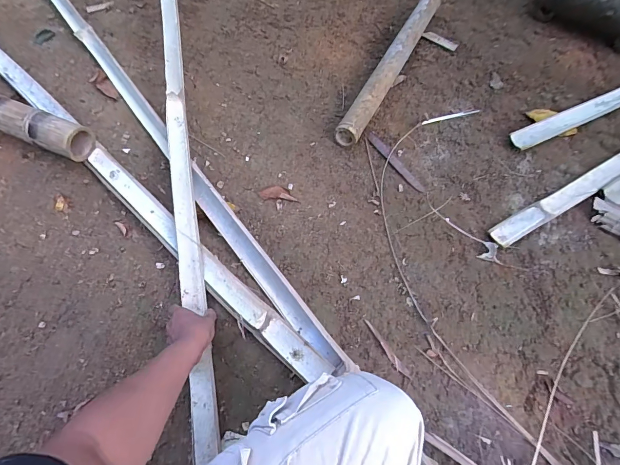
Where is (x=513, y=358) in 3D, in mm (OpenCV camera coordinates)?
(361, 224, 665)

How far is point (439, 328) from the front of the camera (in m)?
0.685

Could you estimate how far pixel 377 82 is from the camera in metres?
0.903

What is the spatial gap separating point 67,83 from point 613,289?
134.9 cm

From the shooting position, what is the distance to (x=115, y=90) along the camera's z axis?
88.9 cm

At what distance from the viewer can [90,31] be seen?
0.943m

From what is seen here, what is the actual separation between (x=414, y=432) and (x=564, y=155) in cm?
78.1

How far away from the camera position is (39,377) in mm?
605

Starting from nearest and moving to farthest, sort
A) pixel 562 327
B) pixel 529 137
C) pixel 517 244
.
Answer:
1. pixel 562 327
2. pixel 517 244
3. pixel 529 137

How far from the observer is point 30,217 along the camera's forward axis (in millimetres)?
746

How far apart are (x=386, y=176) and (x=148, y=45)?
78.0 cm

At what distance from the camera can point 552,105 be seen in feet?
3.087

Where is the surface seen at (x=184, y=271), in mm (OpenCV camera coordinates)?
(-233, 73, 658)

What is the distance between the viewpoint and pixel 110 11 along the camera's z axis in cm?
107.5

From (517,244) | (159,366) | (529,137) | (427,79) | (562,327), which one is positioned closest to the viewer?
(159,366)

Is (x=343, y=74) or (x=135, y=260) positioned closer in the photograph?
(x=135, y=260)

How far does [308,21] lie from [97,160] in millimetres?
730

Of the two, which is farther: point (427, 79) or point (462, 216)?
point (427, 79)

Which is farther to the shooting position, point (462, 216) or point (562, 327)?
point (462, 216)

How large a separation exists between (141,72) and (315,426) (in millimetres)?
948

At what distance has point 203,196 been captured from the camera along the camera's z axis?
0.749 meters

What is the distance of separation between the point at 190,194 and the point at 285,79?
1.479ft

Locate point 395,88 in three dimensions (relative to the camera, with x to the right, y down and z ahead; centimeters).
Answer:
(22.2, -38.1, 97.2)
